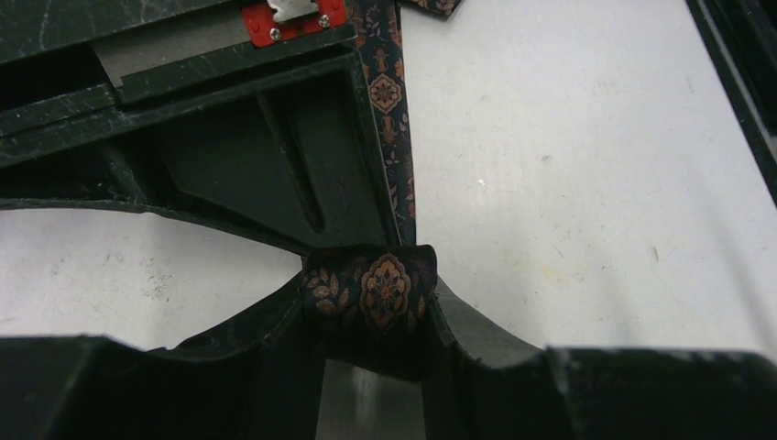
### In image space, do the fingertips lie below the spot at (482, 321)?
No.

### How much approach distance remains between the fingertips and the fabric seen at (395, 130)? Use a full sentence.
To be level with the fabric seen at (395, 130), the gripper must still advance 4.8cm.

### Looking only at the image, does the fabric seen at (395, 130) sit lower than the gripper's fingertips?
No.

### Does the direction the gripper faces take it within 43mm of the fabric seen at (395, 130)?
Yes.

